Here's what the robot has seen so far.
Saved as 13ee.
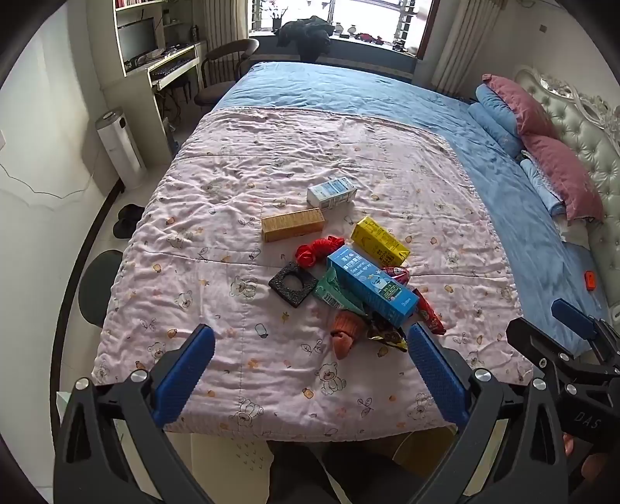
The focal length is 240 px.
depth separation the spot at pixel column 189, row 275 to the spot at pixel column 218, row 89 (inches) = 31.1
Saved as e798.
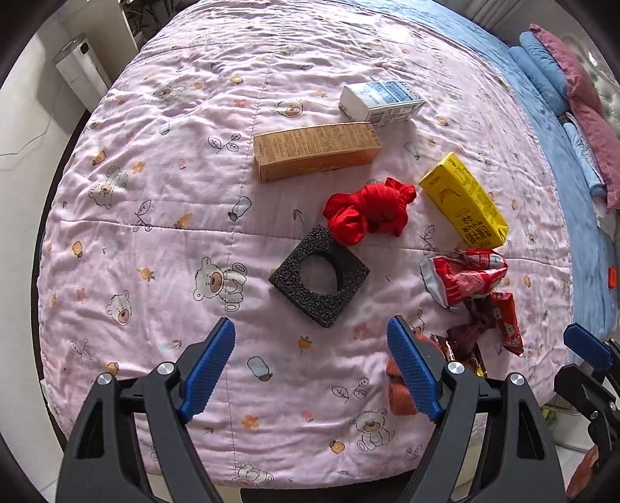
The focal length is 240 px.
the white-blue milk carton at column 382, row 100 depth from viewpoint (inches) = 9.1
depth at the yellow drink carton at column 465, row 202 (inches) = 8.6
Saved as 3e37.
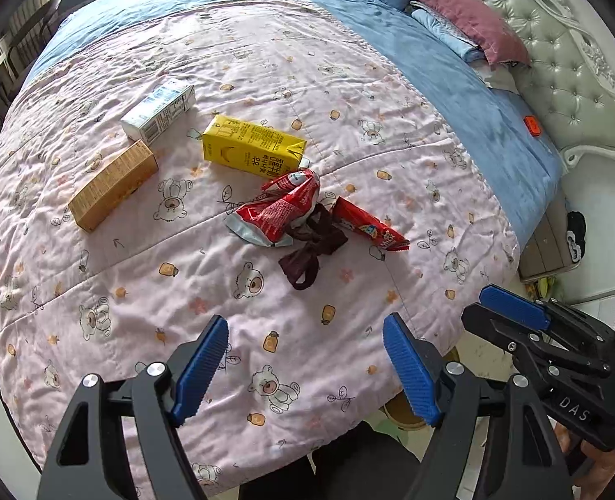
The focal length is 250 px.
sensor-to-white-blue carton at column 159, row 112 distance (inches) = 10.2
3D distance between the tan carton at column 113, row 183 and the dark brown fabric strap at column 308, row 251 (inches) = 9.5
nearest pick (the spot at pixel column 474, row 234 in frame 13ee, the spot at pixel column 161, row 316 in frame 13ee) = spot at pixel column 161, row 316 in frame 13ee
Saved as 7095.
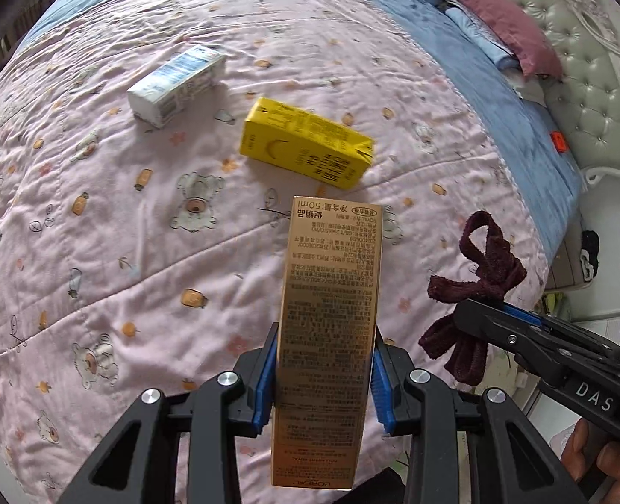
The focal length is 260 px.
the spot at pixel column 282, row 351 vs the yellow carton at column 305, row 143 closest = spot at pixel column 282, row 351
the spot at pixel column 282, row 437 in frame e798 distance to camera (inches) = 7.6
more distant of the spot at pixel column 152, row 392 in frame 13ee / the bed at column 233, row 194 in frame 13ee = bed at column 233, row 194 in frame 13ee
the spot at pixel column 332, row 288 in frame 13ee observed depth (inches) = 16.0
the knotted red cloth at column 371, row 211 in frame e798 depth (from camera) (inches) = 8.3
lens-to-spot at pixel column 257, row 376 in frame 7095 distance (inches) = 3.1
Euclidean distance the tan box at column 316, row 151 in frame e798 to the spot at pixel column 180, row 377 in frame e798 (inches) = 8.0
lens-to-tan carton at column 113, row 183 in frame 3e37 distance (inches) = 8.6
